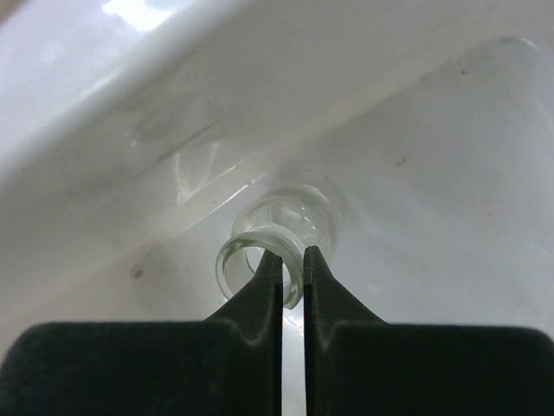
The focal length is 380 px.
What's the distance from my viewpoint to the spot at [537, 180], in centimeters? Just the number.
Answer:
19
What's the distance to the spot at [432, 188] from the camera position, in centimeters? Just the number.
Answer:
20
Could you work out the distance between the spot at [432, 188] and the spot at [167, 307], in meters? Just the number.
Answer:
0.18
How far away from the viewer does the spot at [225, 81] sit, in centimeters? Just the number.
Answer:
21
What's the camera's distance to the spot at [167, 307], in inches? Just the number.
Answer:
10
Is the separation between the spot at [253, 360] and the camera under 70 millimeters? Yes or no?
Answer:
yes
